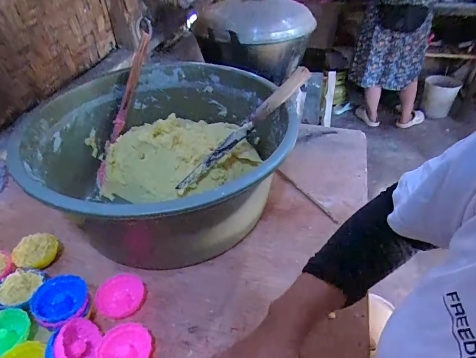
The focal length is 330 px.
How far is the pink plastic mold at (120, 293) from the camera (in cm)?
45.0
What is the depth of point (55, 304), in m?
0.403
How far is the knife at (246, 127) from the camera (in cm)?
53.1
